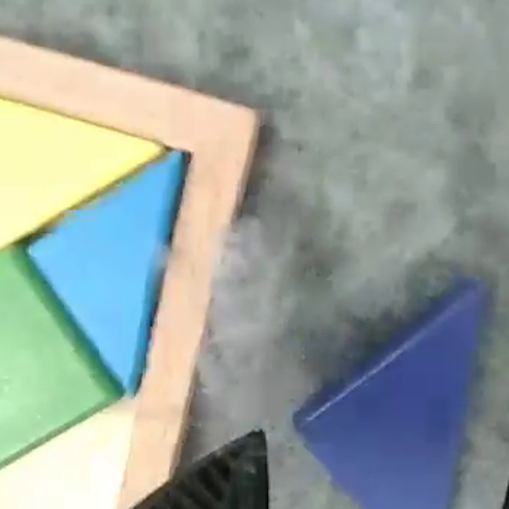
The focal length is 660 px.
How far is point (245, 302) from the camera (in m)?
0.13
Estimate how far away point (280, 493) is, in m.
0.15
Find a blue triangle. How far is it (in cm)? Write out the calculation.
Location: (99, 258)
Edges: (30, 246), (161, 274)
Size in pixels = √((161 - 30)² + (274 - 246)²) = 134 px
True size ≈ 2.4 cm
Depth = focal length × true size / size in pixels = 660 × 2.4 / 134 = 11.8 cm
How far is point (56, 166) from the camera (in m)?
0.12
